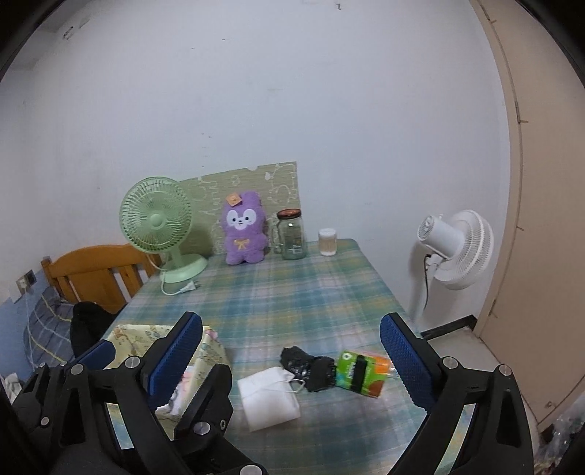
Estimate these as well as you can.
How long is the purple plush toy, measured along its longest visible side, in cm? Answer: Roughly 21.3 cm.
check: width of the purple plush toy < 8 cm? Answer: No.
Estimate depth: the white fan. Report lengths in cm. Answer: The depth is 58.8 cm.
